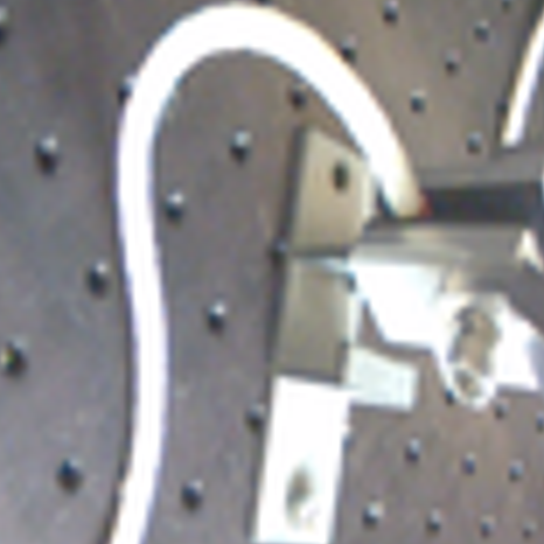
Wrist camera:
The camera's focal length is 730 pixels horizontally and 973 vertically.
Estimate, in the real 3D scene, the distance from the fixture at <317, 338> to pixel <296, 247>. [centimetres]
2 cm
Estimate depth: the fixture at <317, 338>.
A) 21 cm B) 42 cm C) 29 cm D) 15 cm
A)
Camera-wise, pixel <421, 94> or pixel <296, 247>, which is closer?
A) pixel <296, 247> B) pixel <421, 94>
A)
